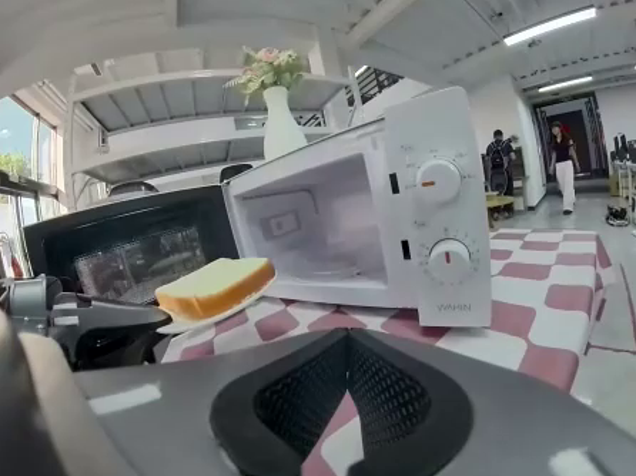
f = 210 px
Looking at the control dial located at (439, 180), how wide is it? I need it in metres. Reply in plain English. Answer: The real width of the control dial located at (439, 180) is roughly 0.039 metres.
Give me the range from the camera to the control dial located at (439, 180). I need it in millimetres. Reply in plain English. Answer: The range from the camera to the control dial located at (439, 180) is 172 millimetres.
